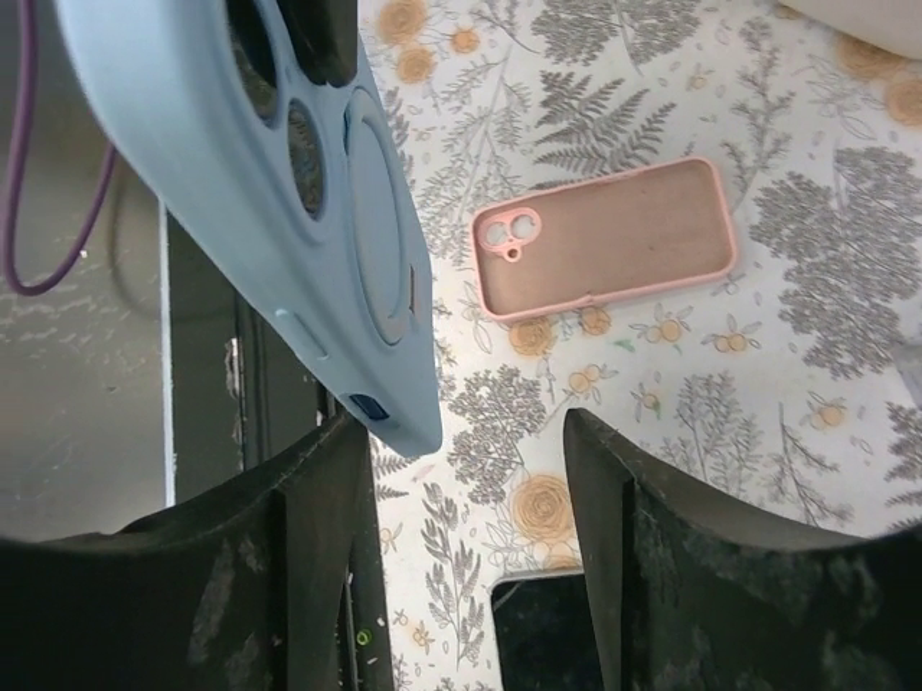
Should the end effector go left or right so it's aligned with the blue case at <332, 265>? left
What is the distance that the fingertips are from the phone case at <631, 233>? 23.4 centimeters
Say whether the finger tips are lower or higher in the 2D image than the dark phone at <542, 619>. higher
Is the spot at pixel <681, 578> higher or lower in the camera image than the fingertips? lower
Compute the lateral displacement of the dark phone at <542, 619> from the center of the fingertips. right by 4.5 centimeters
